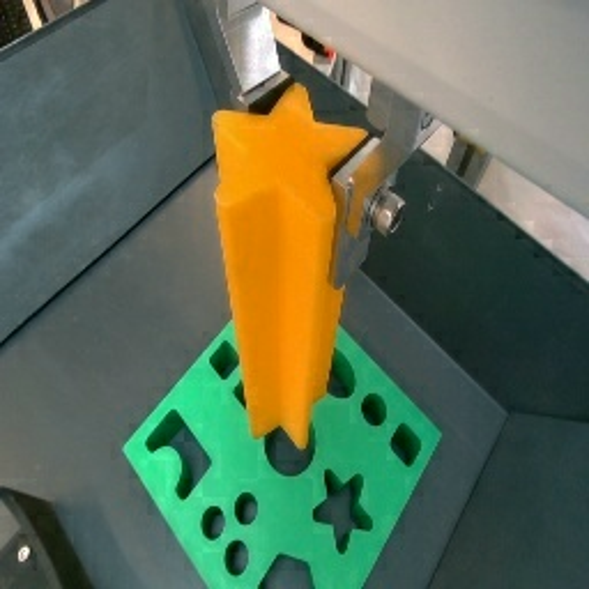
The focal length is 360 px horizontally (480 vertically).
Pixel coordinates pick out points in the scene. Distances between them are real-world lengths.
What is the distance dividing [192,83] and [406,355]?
0.436 meters

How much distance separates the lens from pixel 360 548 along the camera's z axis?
0.326 m

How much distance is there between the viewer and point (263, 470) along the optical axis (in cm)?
35.0

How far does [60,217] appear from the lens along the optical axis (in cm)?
47.0

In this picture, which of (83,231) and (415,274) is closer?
(415,274)

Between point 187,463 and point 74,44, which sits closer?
point 187,463

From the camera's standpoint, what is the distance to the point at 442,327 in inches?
17.51

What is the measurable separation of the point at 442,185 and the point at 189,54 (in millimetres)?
405

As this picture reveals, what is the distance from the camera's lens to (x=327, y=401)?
0.378 meters

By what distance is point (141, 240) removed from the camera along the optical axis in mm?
514

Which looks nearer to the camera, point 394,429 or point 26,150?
point 394,429

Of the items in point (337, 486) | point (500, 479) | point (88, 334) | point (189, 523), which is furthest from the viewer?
point (88, 334)

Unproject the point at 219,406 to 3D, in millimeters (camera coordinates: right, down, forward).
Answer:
(-71, 87, 374)

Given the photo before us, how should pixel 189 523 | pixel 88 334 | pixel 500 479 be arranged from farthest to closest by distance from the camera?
pixel 88 334, pixel 500 479, pixel 189 523

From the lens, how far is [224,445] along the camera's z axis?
14.15 inches

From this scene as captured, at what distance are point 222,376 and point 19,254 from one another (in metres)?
0.284

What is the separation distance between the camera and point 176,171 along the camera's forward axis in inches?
21.51

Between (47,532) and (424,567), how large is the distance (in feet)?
1.218

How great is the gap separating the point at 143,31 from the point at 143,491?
0.467 metres

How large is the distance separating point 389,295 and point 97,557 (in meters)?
0.405

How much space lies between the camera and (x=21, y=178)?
0.448 metres

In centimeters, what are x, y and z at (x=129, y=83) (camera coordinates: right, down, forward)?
(-22.5, -22.6, 50.8)

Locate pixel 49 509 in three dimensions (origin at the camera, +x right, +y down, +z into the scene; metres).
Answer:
(-0.249, 0.169, 0.371)
